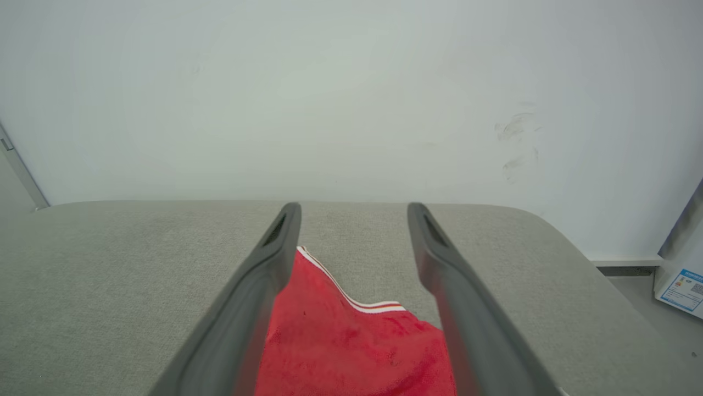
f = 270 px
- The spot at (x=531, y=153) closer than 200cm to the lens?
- yes
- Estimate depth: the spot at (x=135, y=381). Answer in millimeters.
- Approximately 239mm.
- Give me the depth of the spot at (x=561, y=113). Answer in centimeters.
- About 59.9cm.
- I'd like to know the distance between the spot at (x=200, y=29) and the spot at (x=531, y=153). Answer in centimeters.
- Best guess: 81.6cm.
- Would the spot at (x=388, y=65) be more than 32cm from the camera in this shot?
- yes
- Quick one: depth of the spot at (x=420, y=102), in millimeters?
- That's 609mm.
